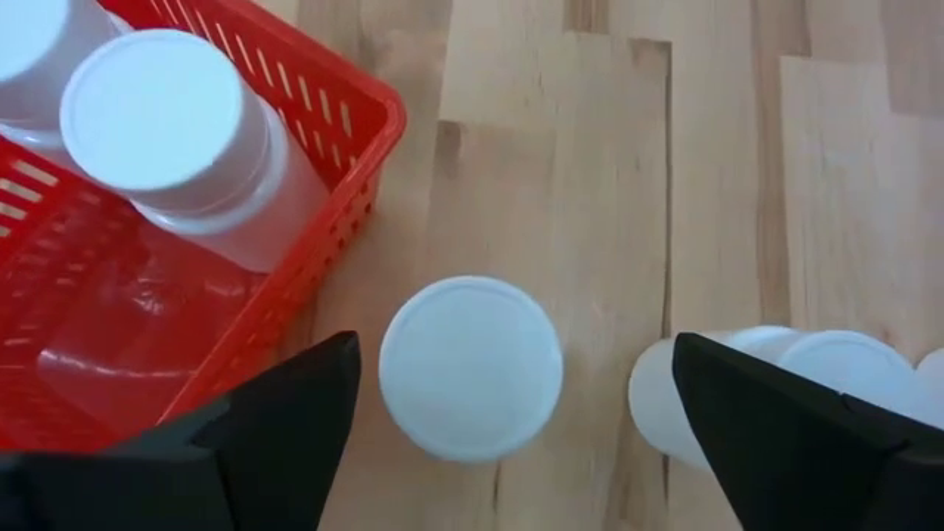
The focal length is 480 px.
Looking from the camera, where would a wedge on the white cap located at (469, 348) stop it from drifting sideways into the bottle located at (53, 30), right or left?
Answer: left
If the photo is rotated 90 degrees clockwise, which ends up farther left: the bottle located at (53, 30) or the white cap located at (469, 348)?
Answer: the white cap
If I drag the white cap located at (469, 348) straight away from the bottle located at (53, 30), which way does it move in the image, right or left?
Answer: right
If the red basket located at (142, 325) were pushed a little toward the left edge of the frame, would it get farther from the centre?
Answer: yes
